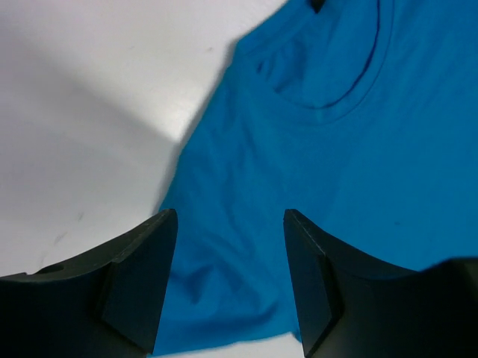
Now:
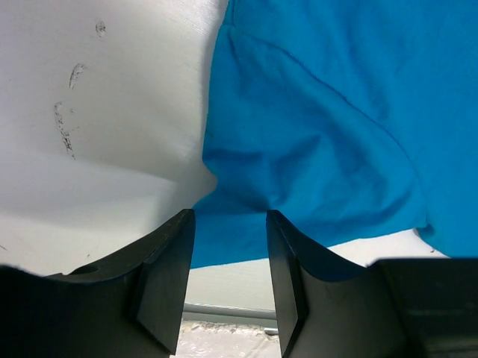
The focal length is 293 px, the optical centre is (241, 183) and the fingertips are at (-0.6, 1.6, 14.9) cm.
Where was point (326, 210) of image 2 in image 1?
[221, 313]
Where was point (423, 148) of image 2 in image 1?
[279, 274]
